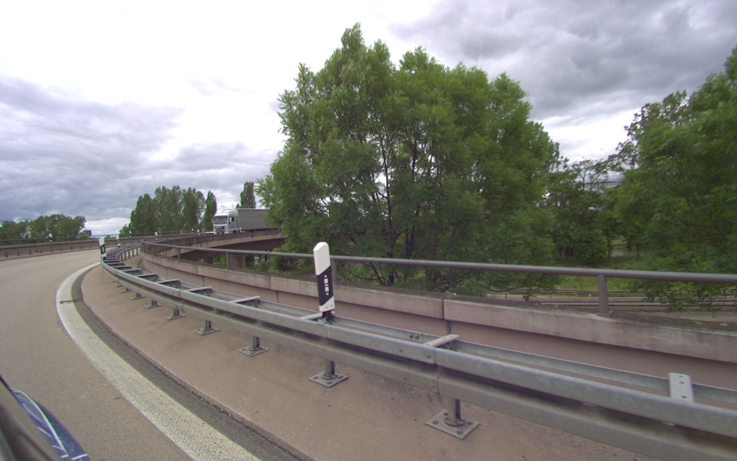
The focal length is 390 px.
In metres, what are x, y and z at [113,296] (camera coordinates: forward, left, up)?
(8.64, 5.70, -1.43)

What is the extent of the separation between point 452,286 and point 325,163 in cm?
429

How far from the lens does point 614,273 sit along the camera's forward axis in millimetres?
2923

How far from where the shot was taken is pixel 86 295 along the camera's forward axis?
897 centimetres

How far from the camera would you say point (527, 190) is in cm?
888

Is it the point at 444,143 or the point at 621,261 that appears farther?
the point at 444,143

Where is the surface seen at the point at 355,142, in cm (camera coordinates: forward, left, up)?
(680, 23, 149)

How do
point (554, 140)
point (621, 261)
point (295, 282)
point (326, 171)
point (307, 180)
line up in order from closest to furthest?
point (621, 261) → point (326, 171) → point (307, 180) → point (554, 140) → point (295, 282)

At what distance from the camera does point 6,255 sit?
23.6 metres

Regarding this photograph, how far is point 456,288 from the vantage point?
8209 millimetres

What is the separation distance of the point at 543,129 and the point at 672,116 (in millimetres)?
2456

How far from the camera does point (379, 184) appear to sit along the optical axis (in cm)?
664

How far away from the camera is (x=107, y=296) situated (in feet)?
28.3

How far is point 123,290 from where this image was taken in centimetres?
930

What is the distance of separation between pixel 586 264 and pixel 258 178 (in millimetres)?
8452

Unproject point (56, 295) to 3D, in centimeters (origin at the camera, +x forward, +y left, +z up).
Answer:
(955, 772, -155)

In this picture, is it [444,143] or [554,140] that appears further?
[554,140]

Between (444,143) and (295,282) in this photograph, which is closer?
(444,143)

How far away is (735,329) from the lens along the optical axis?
16.7 meters

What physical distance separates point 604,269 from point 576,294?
43286 millimetres

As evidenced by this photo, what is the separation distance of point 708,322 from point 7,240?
1559 inches

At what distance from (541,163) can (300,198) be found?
5355mm

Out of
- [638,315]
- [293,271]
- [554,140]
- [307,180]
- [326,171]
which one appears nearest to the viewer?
[326,171]
